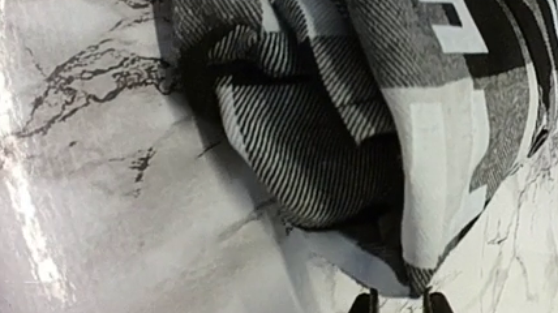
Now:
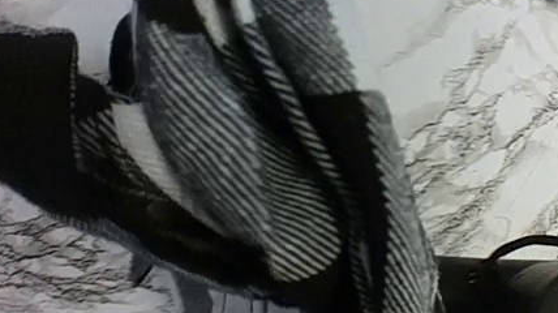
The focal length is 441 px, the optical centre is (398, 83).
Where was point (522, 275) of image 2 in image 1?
moved
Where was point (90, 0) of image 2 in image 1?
out of view
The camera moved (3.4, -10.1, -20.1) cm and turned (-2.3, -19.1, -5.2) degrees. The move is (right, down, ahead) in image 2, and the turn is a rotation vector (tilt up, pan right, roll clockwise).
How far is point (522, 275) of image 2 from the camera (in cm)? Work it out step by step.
Match in image 1: it moved, so can't triangulate
Depth ~ 20.4 cm
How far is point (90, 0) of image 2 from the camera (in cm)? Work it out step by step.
Match in image 1: out of view, so can't triangulate
Depth ~ 21.9 cm
